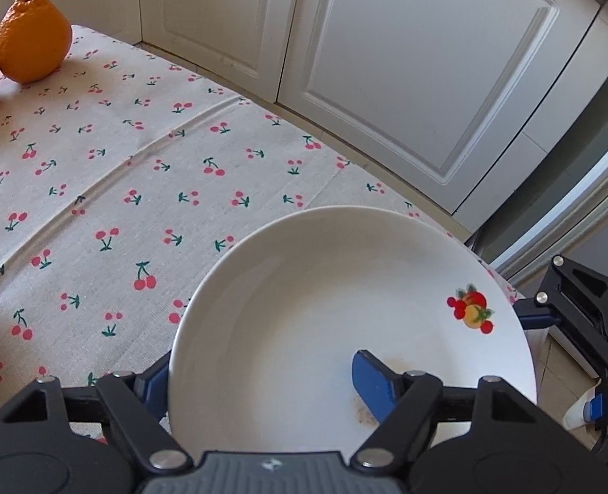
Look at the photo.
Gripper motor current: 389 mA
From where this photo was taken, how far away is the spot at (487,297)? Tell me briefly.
It's roughly 17.6 centimeters from the lens.
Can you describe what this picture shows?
A black gripper with blue-tipped fingers is at a white dish on a cherry-print tablecloth, with an orange fruit in the corner and white cabinets behind.
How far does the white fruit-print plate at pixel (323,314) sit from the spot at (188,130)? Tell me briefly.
roughly 16.1 centimeters
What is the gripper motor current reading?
The gripper motor current is 389 mA.
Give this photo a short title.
Gripper at a kitchen table
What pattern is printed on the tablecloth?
Small red cherries with green leaves
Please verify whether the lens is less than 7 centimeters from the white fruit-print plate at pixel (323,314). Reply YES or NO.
NO
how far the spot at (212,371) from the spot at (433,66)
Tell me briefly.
approx 74.1 centimeters
